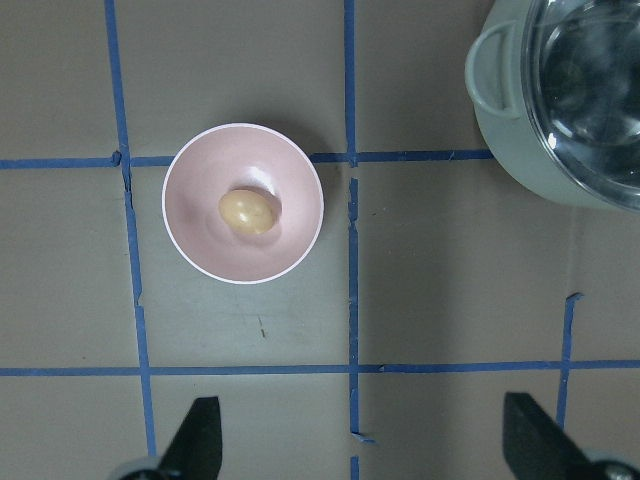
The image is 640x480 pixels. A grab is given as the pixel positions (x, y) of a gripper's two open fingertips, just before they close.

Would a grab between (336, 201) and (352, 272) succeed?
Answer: No

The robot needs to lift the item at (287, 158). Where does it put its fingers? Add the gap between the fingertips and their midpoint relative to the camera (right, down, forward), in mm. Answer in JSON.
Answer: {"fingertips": [[232, 119], [250, 205]], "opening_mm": 87, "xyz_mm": [-81, -79, 467]}

